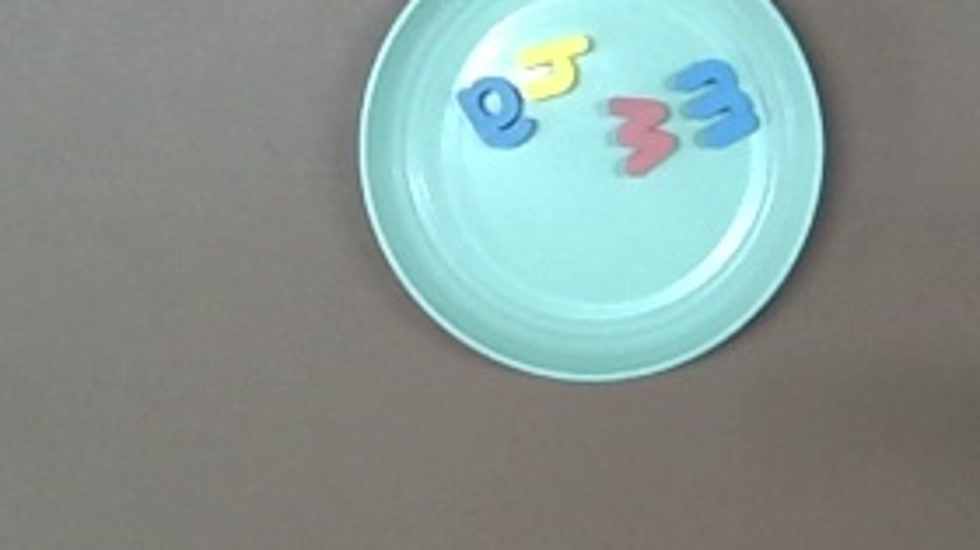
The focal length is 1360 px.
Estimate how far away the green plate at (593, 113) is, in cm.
58.8
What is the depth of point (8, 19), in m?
0.606
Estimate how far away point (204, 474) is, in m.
0.623
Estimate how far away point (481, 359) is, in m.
0.616
